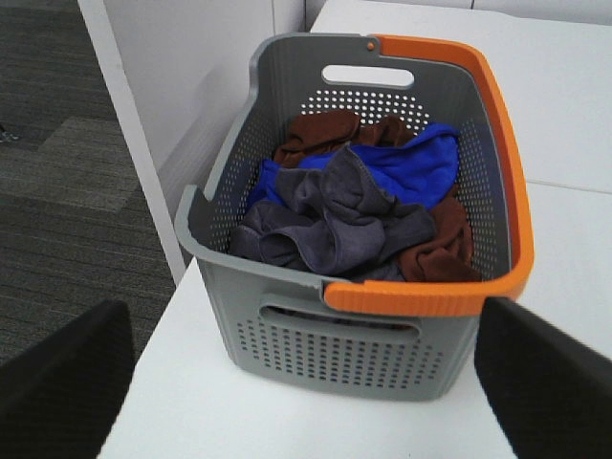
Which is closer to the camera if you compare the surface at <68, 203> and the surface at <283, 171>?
surface at <283, 171>
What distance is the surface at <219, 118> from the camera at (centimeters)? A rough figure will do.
69
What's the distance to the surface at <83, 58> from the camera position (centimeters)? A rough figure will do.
239
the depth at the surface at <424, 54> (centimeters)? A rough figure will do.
57
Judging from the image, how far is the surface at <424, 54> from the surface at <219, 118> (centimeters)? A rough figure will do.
30
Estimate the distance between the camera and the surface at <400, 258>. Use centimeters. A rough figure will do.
46
